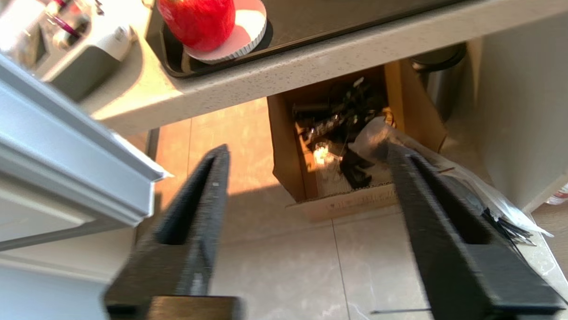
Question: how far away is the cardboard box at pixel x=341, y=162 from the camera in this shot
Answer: 48.6 inches

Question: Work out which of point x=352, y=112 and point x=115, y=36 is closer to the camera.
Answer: Point x=115, y=36

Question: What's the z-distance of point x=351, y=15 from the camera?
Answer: 13.1 inches

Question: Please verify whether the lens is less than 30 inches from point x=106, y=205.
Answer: Yes

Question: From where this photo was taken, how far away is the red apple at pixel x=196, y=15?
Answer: 12.0 inches

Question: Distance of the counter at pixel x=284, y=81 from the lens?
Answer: 13.9 inches

